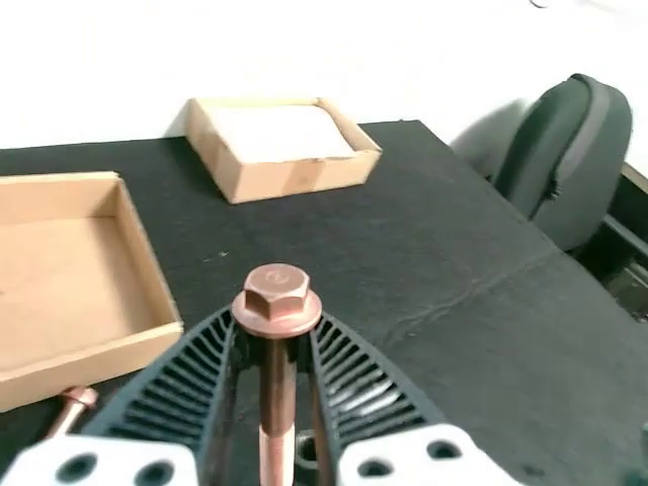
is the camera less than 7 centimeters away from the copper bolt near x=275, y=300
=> No
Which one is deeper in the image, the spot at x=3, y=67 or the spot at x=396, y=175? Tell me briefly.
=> The spot at x=396, y=175 is further away.
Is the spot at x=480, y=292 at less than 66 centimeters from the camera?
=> Yes
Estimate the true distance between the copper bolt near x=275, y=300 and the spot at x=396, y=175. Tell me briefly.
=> Best guess: 50.3 centimeters.
